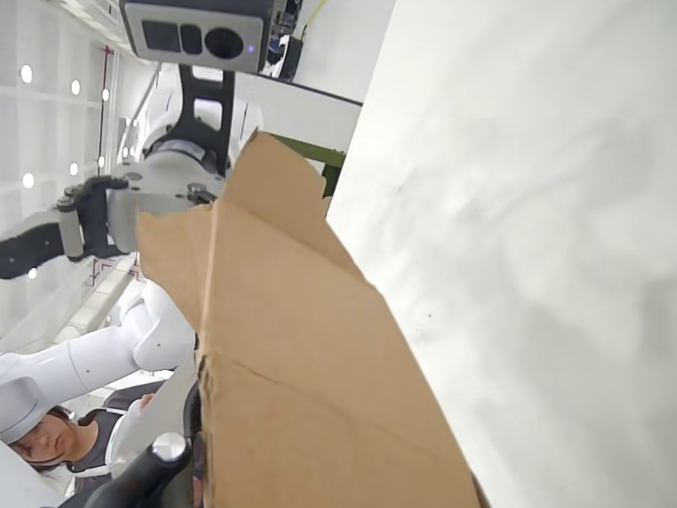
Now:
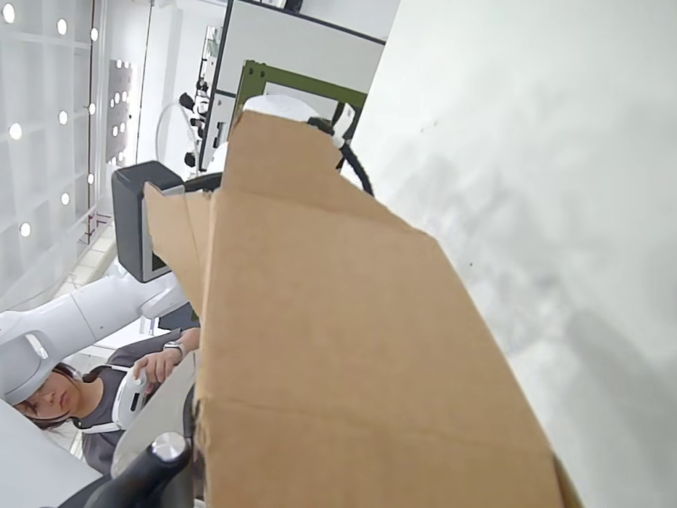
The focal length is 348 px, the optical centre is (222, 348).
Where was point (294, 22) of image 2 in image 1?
[286, 89]
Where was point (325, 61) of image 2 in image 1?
[315, 124]
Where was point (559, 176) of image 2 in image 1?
[502, 237]
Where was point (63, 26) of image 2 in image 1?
[76, 87]
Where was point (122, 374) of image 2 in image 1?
[117, 416]
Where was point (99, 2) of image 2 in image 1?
[111, 66]
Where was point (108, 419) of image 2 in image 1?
[101, 462]
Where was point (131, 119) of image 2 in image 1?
hidden
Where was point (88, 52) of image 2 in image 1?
[99, 110]
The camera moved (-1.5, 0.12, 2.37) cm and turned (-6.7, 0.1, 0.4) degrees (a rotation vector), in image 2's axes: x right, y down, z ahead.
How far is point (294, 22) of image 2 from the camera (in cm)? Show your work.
In image 1: (286, 89)
Lens distortion: too large to triangulate
Depth by eye ≈ 119.2 cm
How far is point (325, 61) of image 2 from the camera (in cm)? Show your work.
In image 1: (315, 124)
Lens distortion: too large to triangulate
Depth by eye ≈ 122.4 cm
